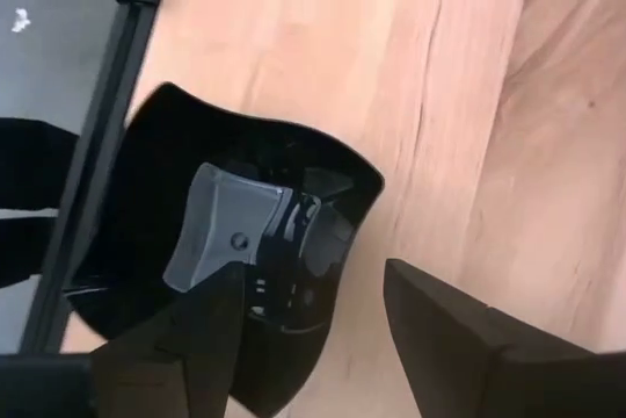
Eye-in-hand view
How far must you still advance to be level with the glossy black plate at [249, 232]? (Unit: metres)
The glossy black plate at [249, 232]: 0.041 metres.
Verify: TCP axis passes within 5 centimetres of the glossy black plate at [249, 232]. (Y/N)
Y.
